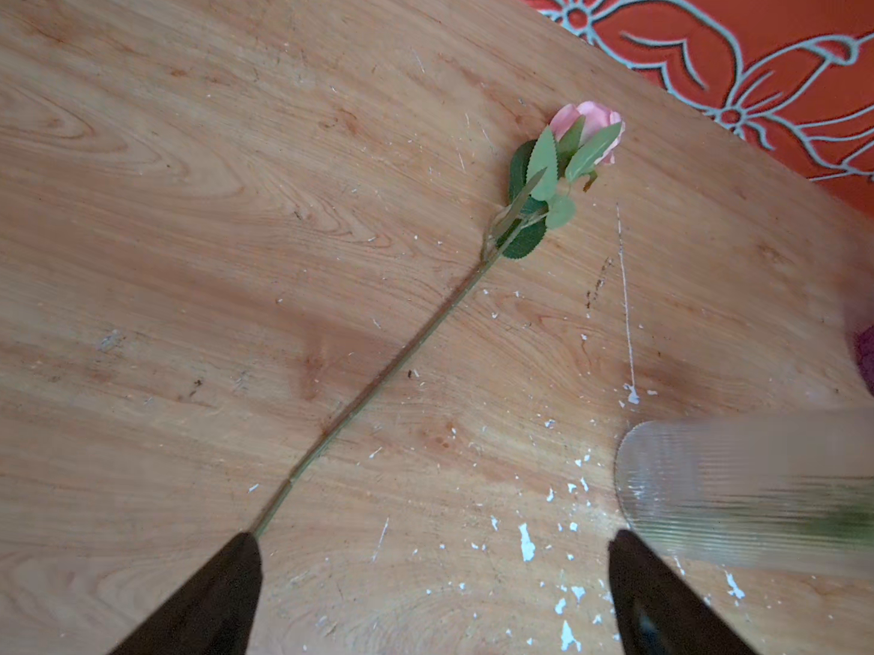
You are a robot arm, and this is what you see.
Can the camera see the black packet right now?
no
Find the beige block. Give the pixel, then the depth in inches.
I can't answer that: there isn't a beige block in the photo.
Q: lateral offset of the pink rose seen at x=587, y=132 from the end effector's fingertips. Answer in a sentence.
The lateral offset of the pink rose seen at x=587, y=132 from the gripper fingertips is 5.3 in to the right.
